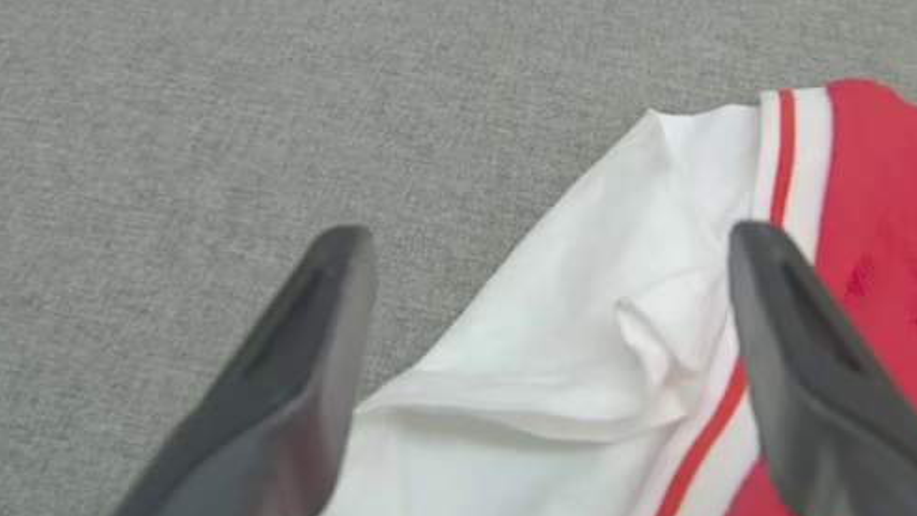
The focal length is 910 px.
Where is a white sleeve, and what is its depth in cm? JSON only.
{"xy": [504, 438], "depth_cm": 17.3}
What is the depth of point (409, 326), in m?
0.19
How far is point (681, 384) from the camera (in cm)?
16.9
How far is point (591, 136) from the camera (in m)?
0.23
